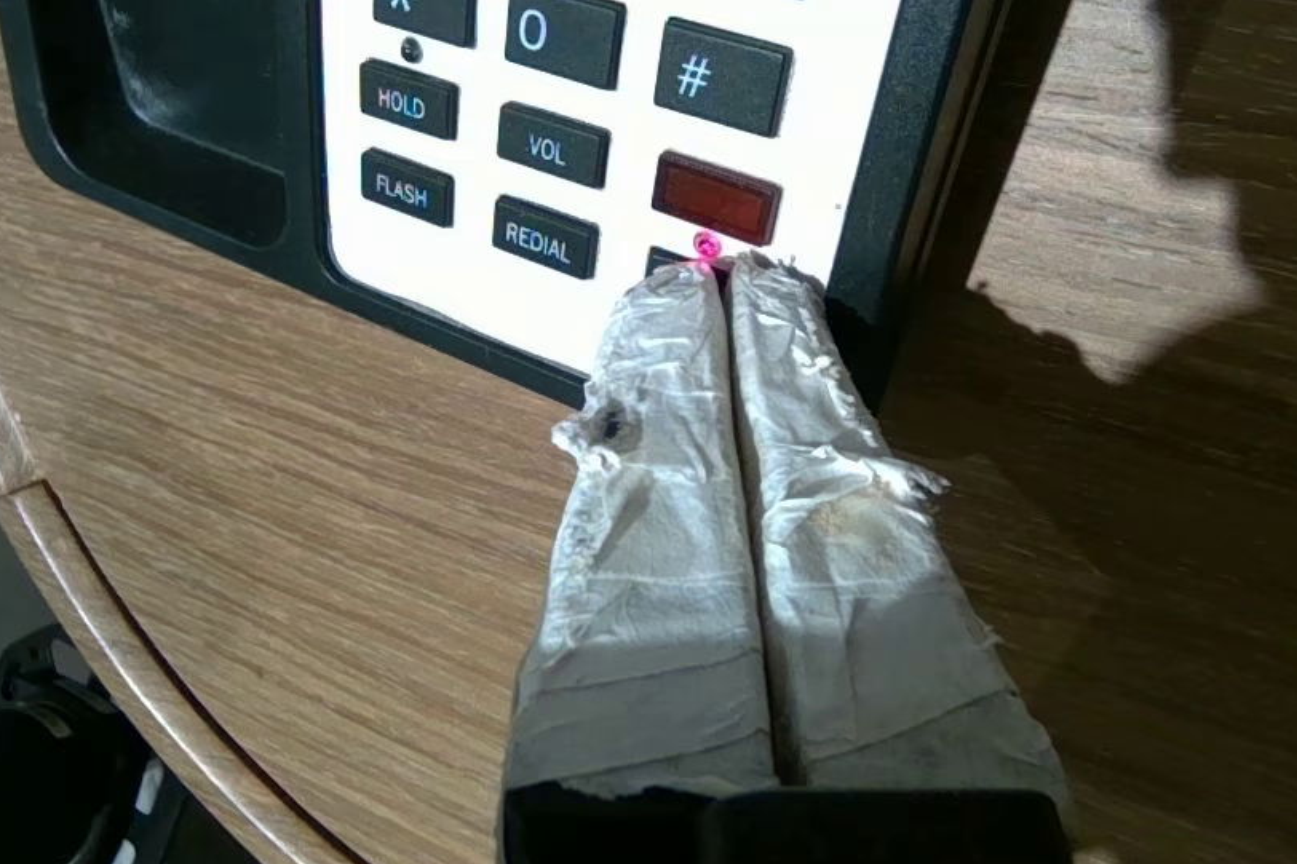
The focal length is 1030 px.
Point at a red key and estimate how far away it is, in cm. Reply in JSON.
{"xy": [719, 198], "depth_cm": 11.4}
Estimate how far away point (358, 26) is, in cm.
12.9
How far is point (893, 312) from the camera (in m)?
0.115
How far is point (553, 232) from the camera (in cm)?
12.7
